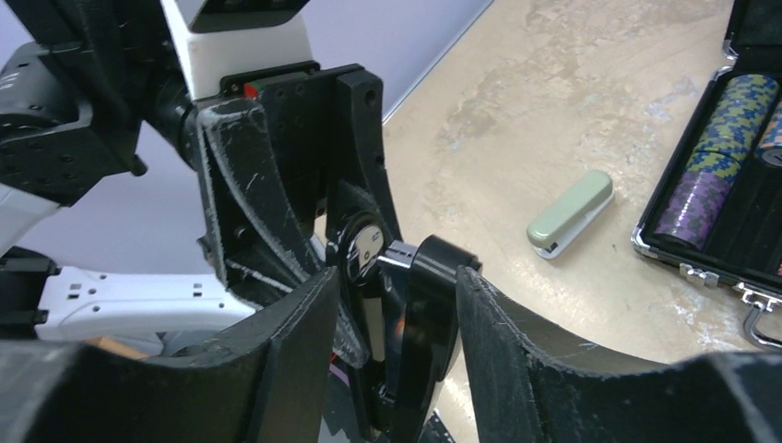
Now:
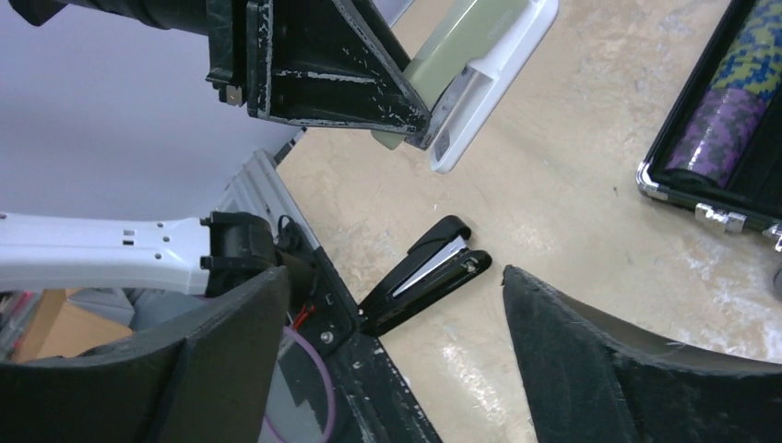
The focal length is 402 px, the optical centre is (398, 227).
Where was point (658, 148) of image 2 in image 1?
[648, 215]
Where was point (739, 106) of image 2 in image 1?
[709, 186]
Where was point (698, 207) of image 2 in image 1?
[681, 265]
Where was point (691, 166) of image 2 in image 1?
[674, 232]
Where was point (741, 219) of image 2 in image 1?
[716, 276]
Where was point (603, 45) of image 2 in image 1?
[599, 123]
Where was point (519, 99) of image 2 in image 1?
[529, 164]
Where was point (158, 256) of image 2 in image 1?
[221, 305]
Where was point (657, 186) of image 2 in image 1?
[648, 247]
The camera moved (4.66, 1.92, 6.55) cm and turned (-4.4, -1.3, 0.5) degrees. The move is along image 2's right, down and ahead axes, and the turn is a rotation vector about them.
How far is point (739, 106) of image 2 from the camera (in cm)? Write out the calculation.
Match in image 1: (709, 186)
Lens distortion: small
Corrected for the turn = (709, 186) rotated by (4.4, 1.3, -0.5) degrees = (727, 151)
Shift in y = 151 − 106 = 45 px
Pixels from centre = 151 − 227 = -76 px
Depth = (focal length × move down − pixels from centre × move ahead) ÷ shift = (402 × 1.92 − (-76) × 6.55) ÷ 45 = (771.84 − (-497.8)) ÷ 45 = 1269.64 ÷ 45 = 28.2 cm
